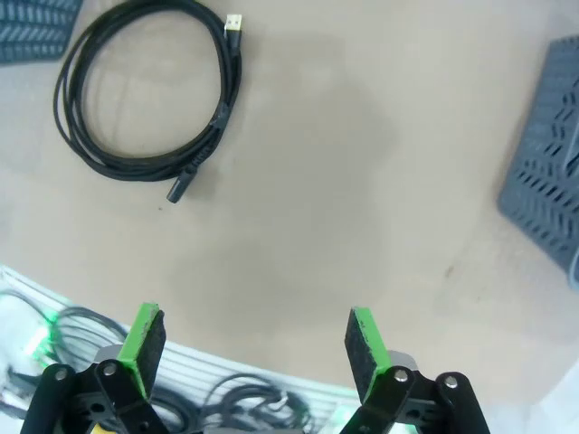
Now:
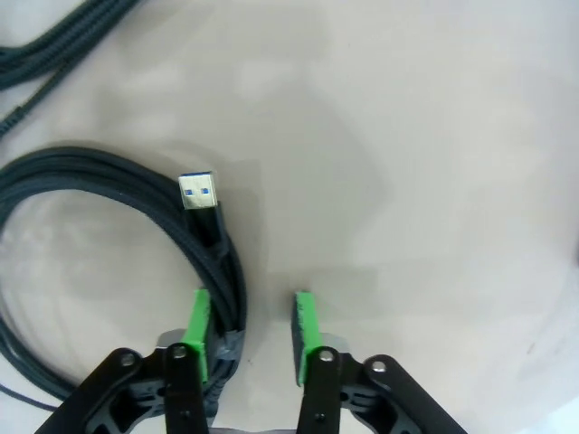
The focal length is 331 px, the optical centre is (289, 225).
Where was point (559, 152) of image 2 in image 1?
[474, 99]
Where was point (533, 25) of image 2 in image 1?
[464, 17]
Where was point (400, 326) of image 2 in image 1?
[336, 171]
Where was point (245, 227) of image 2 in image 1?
[264, 66]
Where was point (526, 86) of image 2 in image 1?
[448, 48]
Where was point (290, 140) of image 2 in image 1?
[301, 32]
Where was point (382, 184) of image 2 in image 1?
[341, 68]
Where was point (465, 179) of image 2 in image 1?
[393, 84]
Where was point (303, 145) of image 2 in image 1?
[306, 35]
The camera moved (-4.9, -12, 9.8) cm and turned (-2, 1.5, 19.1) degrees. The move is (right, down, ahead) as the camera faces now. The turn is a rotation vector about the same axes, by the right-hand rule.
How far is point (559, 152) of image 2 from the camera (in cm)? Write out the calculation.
Same point in image 1: (474, 99)
Lens distortion: too large to triangulate
Depth by eye ≈ 14.2 cm
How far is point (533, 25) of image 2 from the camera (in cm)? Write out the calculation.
Same point in image 1: (464, 17)
Lens distortion: too large to triangulate
Depth by eye ≈ 11.2 cm
